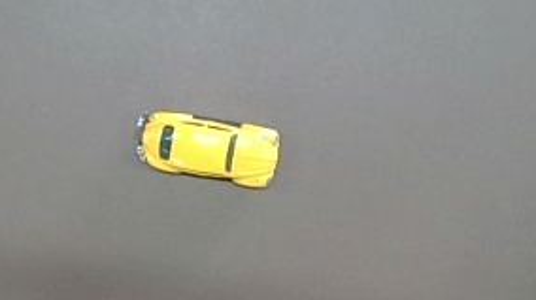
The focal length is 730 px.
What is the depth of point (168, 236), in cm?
60.1
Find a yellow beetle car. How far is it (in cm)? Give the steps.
Location: (174, 142)
Edge pixels: (136, 135), (277, 160)
Apparent span = sqrt((277 - 136)^2 + (160 - 135)^2) = 143 px
Actual span: about 11.2 cm
Depth = focal length * actual span / apparent span = 730 * 11.2 / 143 = 57.2 cm
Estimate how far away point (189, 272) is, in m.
0.605
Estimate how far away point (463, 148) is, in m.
0.585
